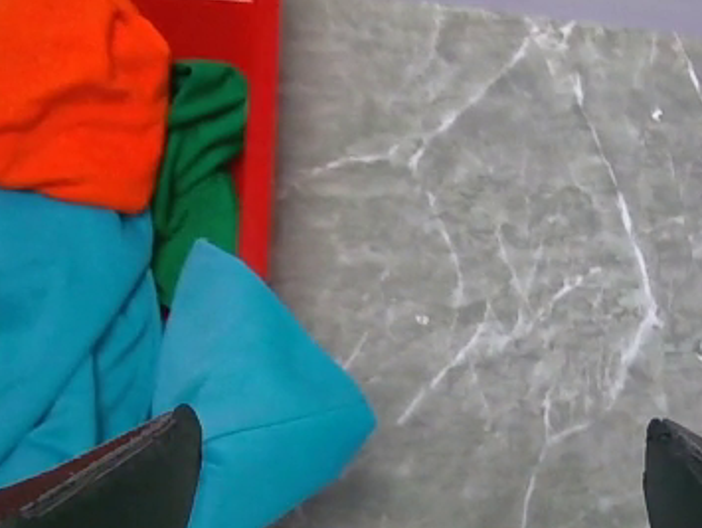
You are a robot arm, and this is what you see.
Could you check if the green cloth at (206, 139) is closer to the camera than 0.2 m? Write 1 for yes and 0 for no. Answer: 0
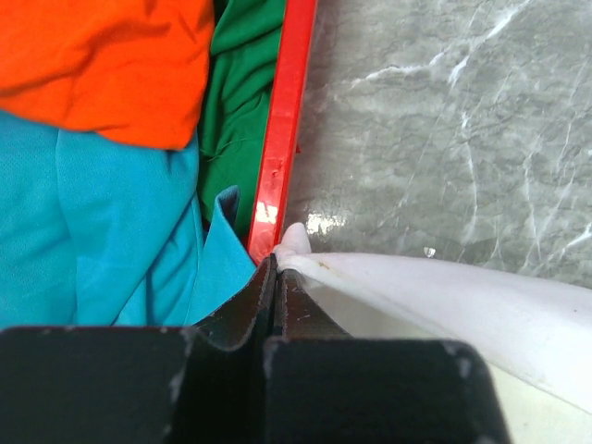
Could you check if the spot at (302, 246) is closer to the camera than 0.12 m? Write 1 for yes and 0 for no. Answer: 0
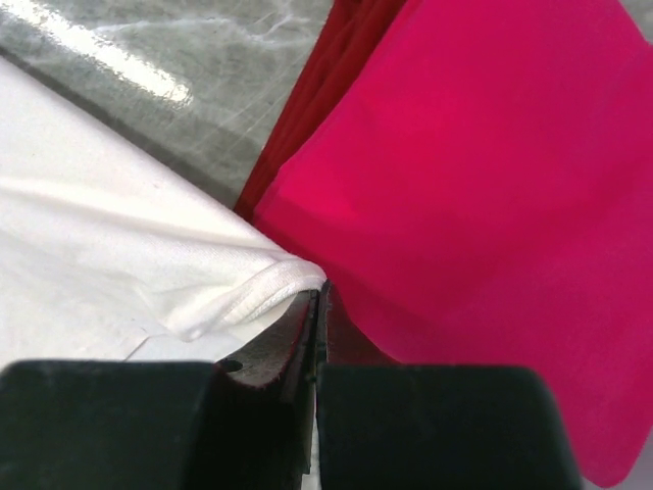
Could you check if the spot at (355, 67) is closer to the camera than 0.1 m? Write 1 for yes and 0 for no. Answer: 0
